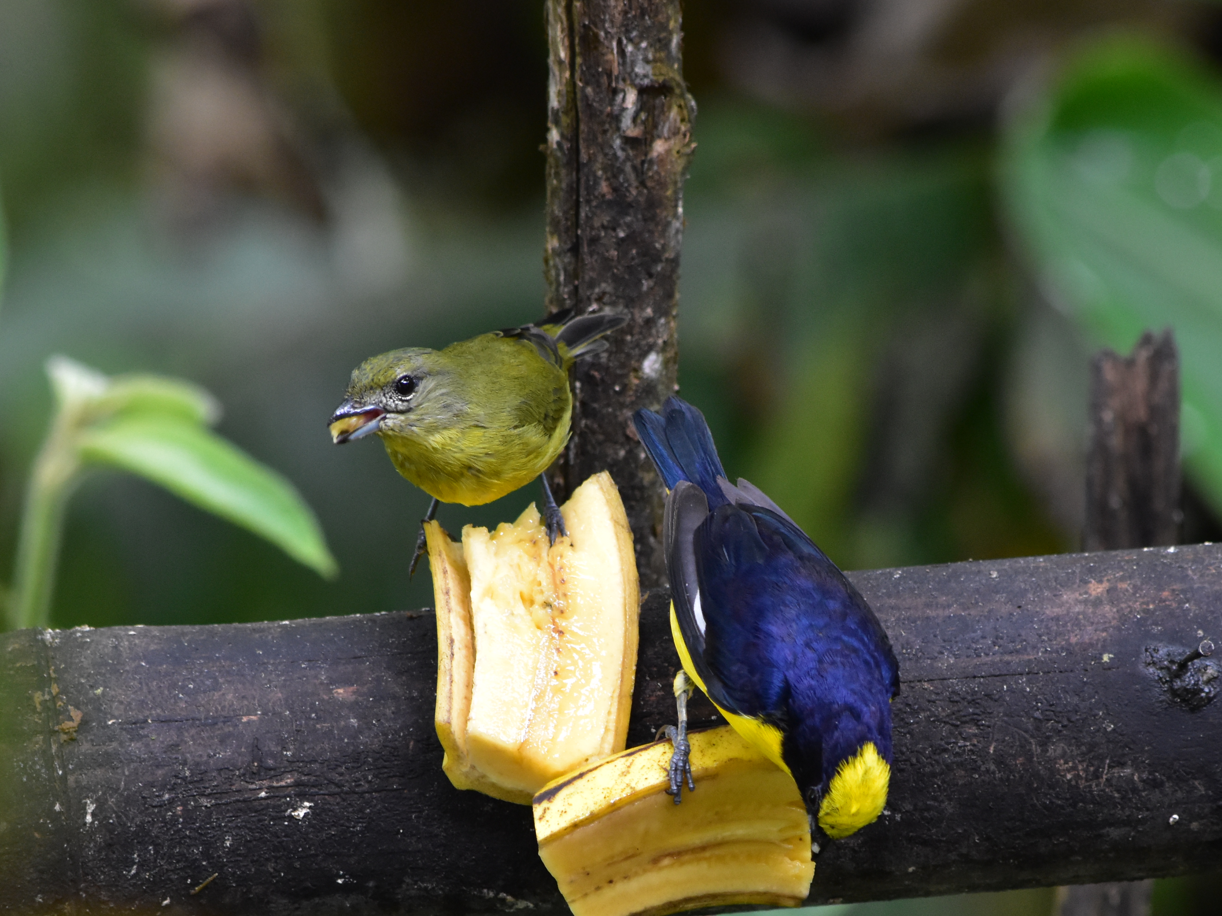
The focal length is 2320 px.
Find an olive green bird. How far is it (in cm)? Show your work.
Location: (474, 409)
Endpoints: (334, 444), (623, 324)
Span in pixels = √((623 - 334)² + (444 - 324)²) = 313 px
Physical span ≈ 7.6 cm
Depth = focal length × physical span / span in pixels = 2320 × 7.6 / 313 = 56.3 cm
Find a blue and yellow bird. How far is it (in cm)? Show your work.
Location: (769, 633)
Endpoints: (662, 411), (867, 822)
Span in pixels = √((867 - 662)² + (822 - 411)²) = 459 px
Physical span ≈ 9.8 cm
Depth = focal length × physical span / span in pixels = 2320 × 9.8 / 459 = 49.5 cm
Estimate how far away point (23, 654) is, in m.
0.48
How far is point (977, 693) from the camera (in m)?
0.48
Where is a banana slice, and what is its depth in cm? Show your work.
Location: (536, 643)
Endpoints: (499, 795), (590, 479)
Span in pixels = √((590 - 499)² + (795 - 479)²) = 329 px
Physical span ≈ 7.1 cm
Depth = focal length × physical span / span in pixels = 2320 × 7.1 / 329 = 50.1 cm
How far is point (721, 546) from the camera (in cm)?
52.0
